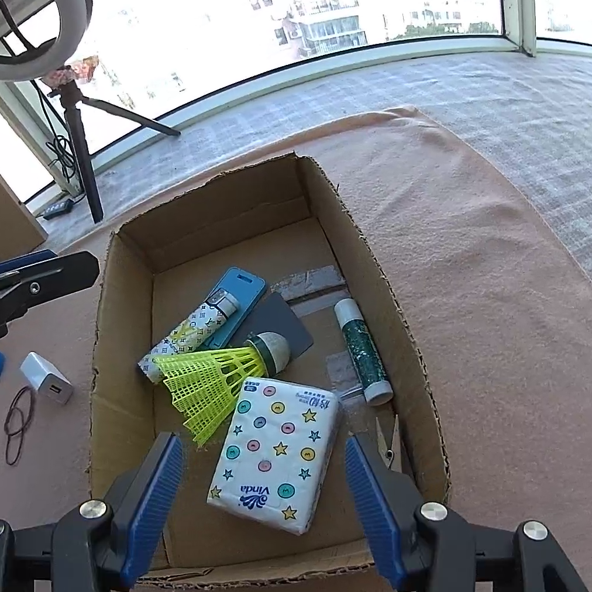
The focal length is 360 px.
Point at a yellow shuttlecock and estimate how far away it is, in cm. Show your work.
Position in the image: (203, 380)
Endpoints: (173, 403), (289, 349)
Span in pixels = √((289 − 173)² + (403 − 349)²) = 128 px
Actual span ≈ 7.7 cm
Distance = focal length × actual span ÷ span in pixels = 360 × 7.7 ÷ 128 = 21.7 cm
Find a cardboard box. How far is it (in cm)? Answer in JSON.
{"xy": [275, 219], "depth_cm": 29.1}
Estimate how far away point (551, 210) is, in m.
0.230
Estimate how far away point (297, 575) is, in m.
0.120
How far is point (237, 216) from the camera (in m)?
0.286
